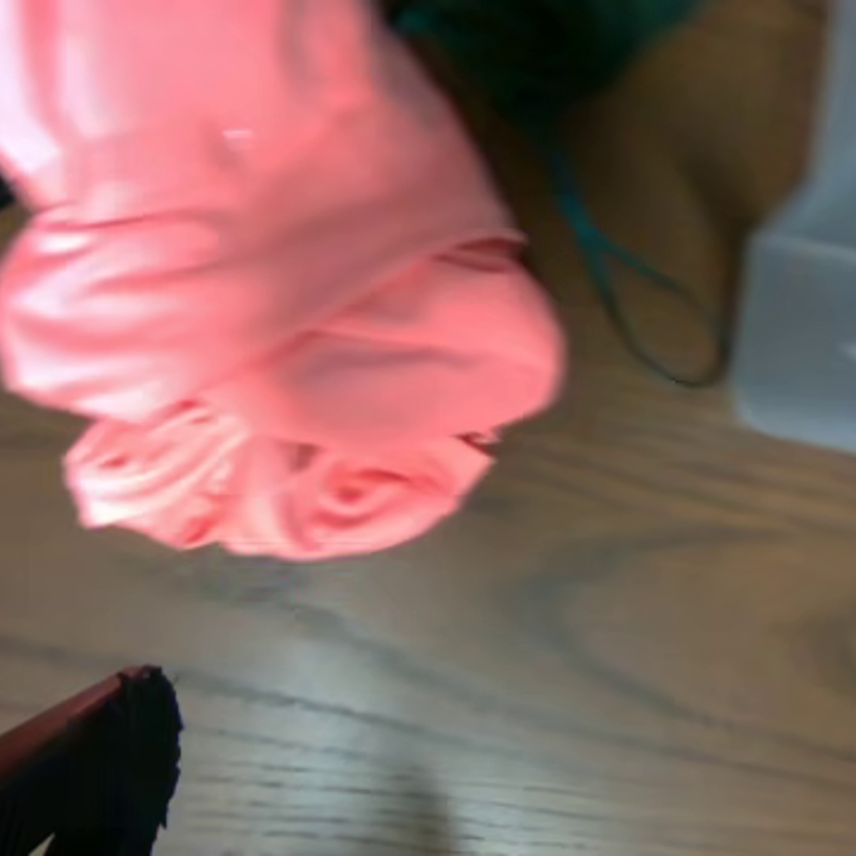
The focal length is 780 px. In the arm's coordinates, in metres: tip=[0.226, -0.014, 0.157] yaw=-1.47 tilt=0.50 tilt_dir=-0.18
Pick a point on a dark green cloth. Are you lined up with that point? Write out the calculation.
Dark green cloth: at (548, 48)
Where the gripper would land: (451, 539)
Error right in the picture ~ 0.024 m
Error up in the picture ~ 0.146 m
Picture right, in the arm's axes = (cos(yaw), sin(yaw)) = (cos(-1.47), sin(-1.47)) = (0.101, -0.995)
Picture up, in the arm's axes = (-sin(yaw), cos(yaw)) = (0.995, 0.101)
Move = error right * picture right + error up * picture up = 0.024 * (0.101, -0.995) + 0.146 * (0.995, 0.101) = (0.148, -0.009) m
Target = tip + move = (0.226, -0.014) + (0.148, -0.009) = (0.374, -0.023) m
Length of the move = sqrt(0.148**2 + (-0.009)**2) = 0.148 m
Lined up (within 0.02 m)? 0.148 >= 0.02, so no
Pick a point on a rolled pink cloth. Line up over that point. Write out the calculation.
Rolled pink cloth: at (277, 262)
Where the gripper would land: (451, 539)
Error right in the picture ~ -0.050 m
Error up in the picture ~ 0.080 m
Picture right, in the arm's axes = (cos(yaw), sin(yaw)) = (cos(-1.47), sin(-1.47)) = (0.101, -0.995)
Picture up, in the arm's axes = (-sin(yaw), cos(yaw)) = (0.995, 0.101)
Move = error right * picture right + error up * picture up = -0.050 * (0.101, -0.995) + 0.080 * (0.995, 0.101) = (0.075, 0.058) m
Target = tip + move = (0.226, -0.014) + (0.075, 0.058) = (0.301, 0.044) m
Length of the move = sqrt(0.075**2 + 0.058**2) = 0.095 m
Already lined up (within 0.02 m)? 0.095 >= 0.02, so no
